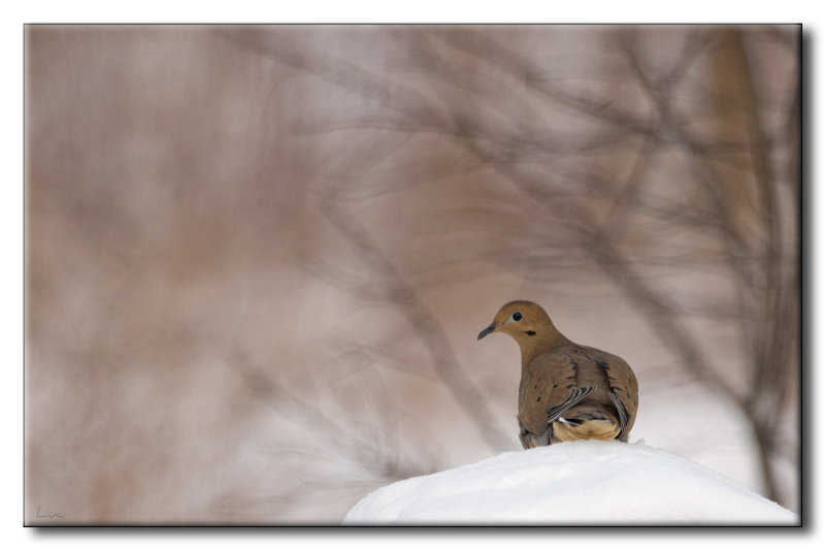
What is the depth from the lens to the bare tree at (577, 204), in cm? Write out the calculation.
Opposite edges: (226, 36), (777, 476)
True span across the view: about 43.1 cm
Apparent span = sqrt((777 - 226)^2 + (476 - 36)^2) = 705 px
Focal length: about 15360 px
Distance from the camera = focal length * true span / apparent span = 15360 * 43.1 / 705 = 939.0 cm
